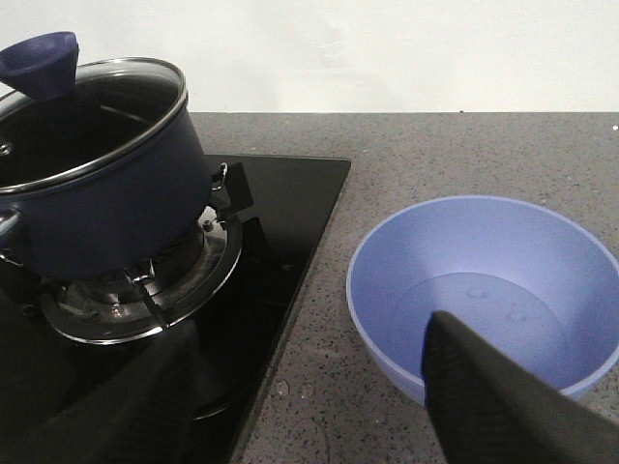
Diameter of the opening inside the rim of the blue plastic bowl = 138 millimeters
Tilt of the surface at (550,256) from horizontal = 70°
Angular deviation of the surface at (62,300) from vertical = 81°
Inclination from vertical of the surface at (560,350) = 44°
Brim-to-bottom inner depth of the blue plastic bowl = 64 millimeters
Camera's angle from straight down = 48°
